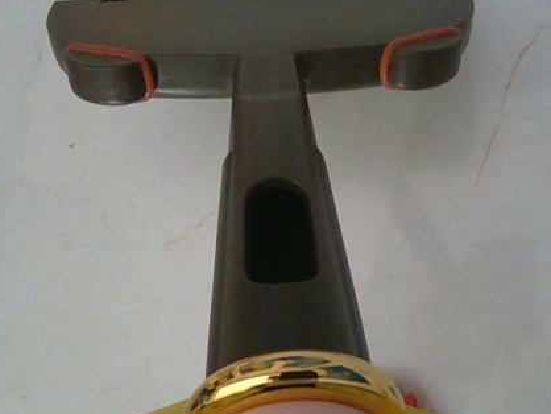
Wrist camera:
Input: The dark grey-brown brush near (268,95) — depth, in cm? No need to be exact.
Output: 13 cm
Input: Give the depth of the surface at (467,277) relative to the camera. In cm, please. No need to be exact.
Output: 22 cm
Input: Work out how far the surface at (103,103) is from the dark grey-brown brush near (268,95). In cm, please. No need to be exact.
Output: 6 cm
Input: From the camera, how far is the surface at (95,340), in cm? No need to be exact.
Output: 29 cm
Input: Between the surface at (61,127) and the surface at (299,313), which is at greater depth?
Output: the surface at (61,127)
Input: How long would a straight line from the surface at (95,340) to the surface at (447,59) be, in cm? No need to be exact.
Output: 24 cm
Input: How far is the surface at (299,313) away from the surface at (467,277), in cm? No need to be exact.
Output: 16 cm
